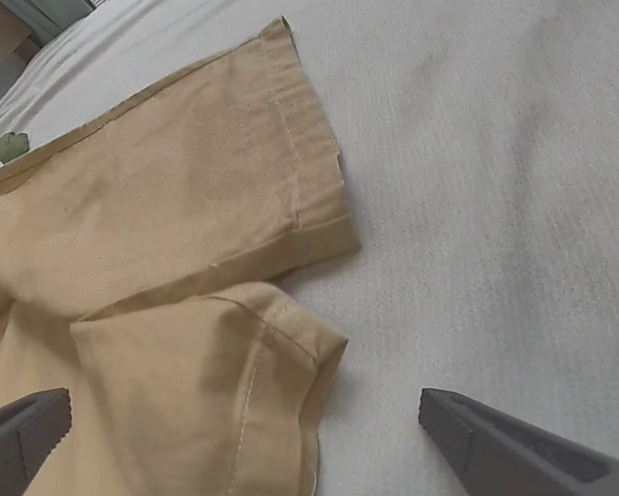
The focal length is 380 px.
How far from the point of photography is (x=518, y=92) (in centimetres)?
15.3

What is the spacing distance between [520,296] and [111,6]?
1.130m

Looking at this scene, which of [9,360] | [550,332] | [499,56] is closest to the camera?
[550,332]

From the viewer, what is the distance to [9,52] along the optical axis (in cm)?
95.0

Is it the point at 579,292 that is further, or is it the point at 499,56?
the point at 499,56

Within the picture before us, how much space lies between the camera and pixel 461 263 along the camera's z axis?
128mm

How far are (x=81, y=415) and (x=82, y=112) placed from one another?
39.4cm

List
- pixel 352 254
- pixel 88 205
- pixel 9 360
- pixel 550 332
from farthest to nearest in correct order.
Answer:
pixel 88 205 → pixel 9 360 → pixel 352 254 → pixel 550 332

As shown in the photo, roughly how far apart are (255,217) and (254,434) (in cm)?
8.3

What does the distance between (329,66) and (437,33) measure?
7.0cm

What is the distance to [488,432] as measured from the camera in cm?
7.3

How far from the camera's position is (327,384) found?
12.2 cm

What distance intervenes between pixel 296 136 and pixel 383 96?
51 mm

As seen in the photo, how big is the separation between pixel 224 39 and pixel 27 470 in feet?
1.180

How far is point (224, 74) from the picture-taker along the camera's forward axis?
27.5 cm

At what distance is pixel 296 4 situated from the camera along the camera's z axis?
29.6 cm

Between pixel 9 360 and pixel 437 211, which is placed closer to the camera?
pixel 437 211

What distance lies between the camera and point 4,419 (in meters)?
0.061

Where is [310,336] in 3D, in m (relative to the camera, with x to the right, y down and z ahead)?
(0.001, 0.027, 0.117)

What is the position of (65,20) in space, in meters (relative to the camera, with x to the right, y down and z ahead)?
(-0.840, -0.794, 1.005)

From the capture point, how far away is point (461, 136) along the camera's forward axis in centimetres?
15.5

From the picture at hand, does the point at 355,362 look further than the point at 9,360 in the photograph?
No

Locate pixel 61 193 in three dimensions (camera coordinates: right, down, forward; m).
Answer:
(-0.231, -0.047, 0.304)
